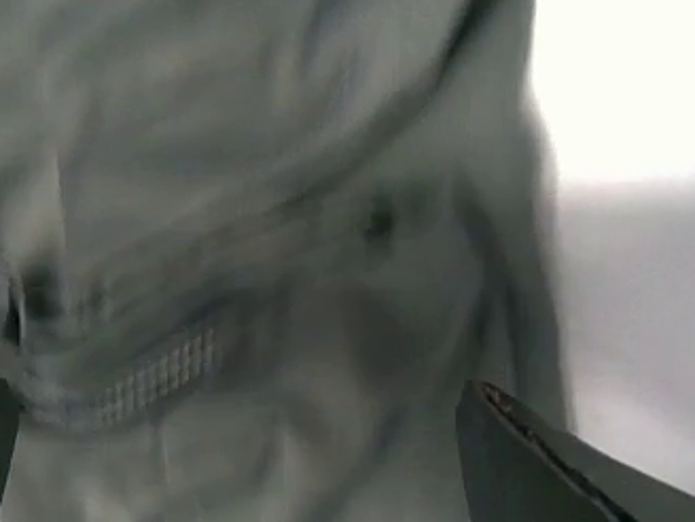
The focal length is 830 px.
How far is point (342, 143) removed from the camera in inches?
8.00

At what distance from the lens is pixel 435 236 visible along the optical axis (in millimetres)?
202

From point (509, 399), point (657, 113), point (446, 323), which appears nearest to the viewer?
point (509, 399)

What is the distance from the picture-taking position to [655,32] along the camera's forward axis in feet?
0.557

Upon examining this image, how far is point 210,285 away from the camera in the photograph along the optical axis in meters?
0.231

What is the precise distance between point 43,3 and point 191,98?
0.187 feet

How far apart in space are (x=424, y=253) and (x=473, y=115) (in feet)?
0.114

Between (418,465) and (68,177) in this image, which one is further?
(68,177)

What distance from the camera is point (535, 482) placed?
111 millimetres

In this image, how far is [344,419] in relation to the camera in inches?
8.98

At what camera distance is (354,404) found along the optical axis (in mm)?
225

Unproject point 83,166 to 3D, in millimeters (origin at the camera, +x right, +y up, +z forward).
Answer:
(-79, 28, 243)

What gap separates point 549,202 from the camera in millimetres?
189

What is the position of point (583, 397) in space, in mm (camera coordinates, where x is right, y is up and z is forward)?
(55, -32, 198)

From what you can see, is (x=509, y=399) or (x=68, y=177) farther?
(x=68, y=177)

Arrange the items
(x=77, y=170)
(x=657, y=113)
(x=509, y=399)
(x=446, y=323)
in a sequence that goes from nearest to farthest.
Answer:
(x=509, y=399) < (x=657, y=113) < (x=446, y=323) < (x=77, y=170)

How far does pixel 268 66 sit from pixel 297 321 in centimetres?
6.7

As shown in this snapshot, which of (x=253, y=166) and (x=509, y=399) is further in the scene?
(x=253, y=166)

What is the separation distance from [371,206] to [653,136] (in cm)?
6.6

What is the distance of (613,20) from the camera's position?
0.565 ft

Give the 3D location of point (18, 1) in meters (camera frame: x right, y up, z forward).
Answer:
(-0.097, 0.076, 0.239)

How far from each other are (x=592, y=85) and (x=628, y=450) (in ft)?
0.275

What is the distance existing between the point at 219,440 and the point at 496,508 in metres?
0.135
